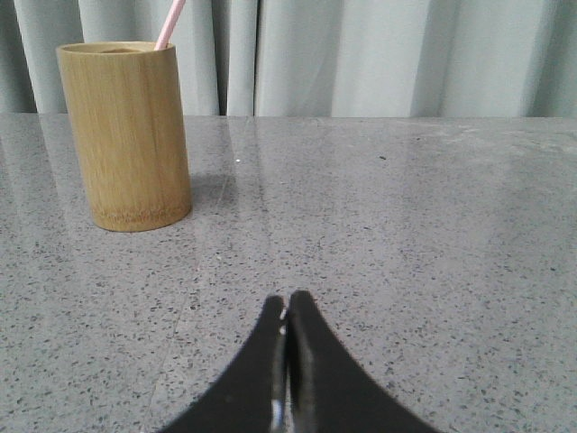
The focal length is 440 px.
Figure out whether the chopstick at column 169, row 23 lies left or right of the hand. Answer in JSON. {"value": "left"}
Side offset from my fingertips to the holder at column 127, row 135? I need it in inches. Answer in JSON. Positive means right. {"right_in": -4.4}
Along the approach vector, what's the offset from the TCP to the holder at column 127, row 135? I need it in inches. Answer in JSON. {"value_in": 7.9}
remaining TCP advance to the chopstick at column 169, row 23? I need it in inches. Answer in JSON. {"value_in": 10.3}
